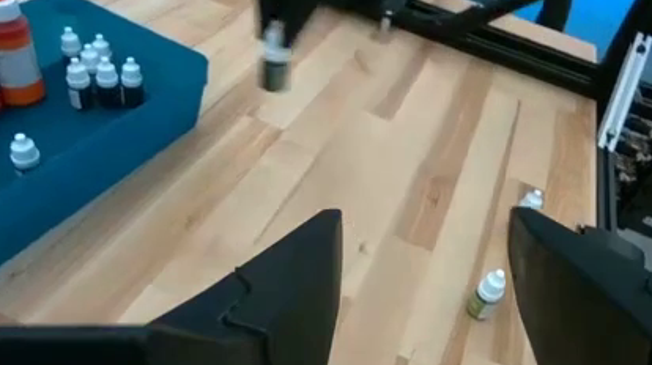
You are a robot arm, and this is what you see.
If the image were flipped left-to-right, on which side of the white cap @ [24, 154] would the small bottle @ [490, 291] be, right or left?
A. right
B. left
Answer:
B
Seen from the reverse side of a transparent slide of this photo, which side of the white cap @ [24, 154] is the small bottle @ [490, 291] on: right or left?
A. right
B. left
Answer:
B
